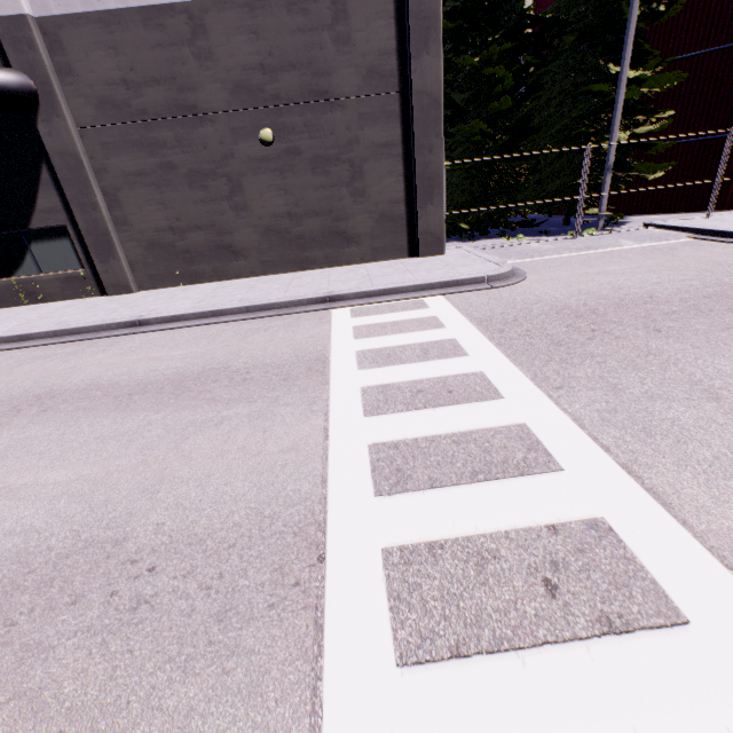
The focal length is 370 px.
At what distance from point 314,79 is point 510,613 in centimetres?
1343

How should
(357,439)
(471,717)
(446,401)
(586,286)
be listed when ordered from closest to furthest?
(471,717)
(357,439)
(446,401)
(586,286)

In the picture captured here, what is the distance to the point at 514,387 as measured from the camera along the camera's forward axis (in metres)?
5.06

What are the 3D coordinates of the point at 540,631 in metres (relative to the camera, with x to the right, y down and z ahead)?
(1.12, 1.71, 2.36)

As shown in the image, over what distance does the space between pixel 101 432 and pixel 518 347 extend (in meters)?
6.51

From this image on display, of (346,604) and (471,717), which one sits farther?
(346,604)

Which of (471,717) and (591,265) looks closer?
(471,717)

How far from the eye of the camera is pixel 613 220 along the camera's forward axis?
1625cm

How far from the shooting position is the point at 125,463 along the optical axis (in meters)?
4.46

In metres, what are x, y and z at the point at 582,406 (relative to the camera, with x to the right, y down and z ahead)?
(2.66, 0.49, 4.51)

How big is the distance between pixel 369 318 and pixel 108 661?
6917 mm

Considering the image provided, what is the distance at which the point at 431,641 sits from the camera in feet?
7.79

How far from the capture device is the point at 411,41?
10.5 meters

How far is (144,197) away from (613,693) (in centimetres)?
1488

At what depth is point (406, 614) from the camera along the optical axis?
2.54 metres

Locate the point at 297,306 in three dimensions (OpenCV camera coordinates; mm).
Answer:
(-1839, -1596, 9727)

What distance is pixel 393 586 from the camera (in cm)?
273

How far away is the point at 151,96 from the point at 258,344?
354 inches

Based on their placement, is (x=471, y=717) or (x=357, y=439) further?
(x=357, y=439)

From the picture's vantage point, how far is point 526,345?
624 cm

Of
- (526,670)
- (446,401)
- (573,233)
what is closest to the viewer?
(526,670)

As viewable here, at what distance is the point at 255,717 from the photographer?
2121 millimetres

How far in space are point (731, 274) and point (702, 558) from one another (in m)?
9.10
